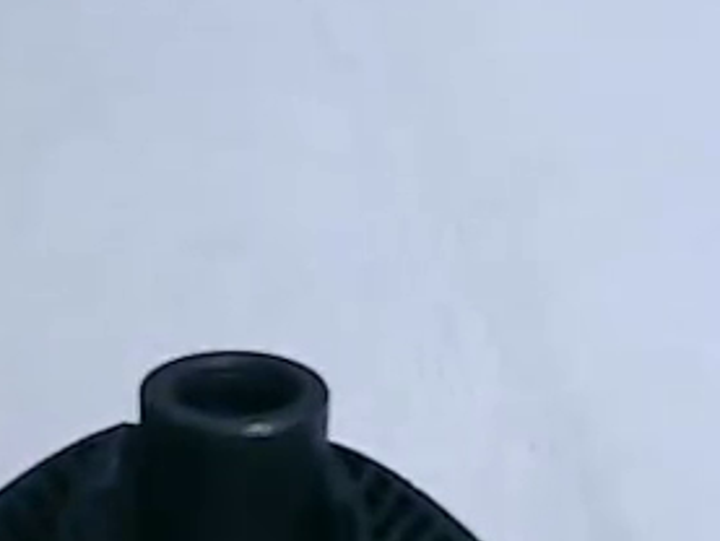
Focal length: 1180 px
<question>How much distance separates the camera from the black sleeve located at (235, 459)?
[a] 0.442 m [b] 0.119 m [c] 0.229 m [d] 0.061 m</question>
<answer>[b]</answer>
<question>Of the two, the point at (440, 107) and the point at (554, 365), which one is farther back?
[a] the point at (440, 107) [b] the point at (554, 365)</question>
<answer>[a]</answer>
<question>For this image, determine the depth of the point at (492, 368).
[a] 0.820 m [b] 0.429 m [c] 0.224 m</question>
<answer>[c]</answer>
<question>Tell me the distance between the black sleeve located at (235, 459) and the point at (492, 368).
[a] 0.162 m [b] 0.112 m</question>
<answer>[b]</answer>
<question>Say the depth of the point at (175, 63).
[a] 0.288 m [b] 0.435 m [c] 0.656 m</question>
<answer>[a]</answer>
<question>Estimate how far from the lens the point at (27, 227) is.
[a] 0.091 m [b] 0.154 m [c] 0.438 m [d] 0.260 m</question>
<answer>[d]</answer>
